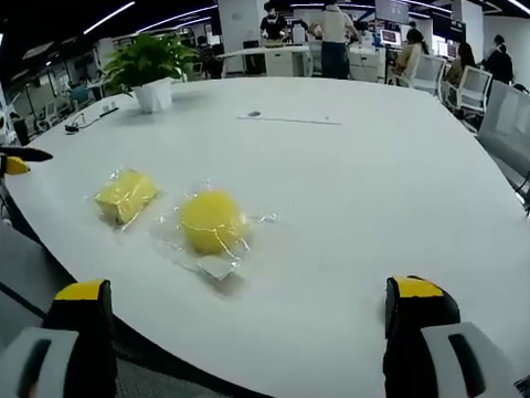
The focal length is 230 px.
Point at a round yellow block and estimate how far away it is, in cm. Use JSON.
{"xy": [211, 220], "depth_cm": 27.3}
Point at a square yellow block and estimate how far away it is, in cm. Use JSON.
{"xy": [124, 192], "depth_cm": 34.1}
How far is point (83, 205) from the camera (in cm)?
39.6
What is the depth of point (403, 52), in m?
1.798
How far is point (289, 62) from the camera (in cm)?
286.4
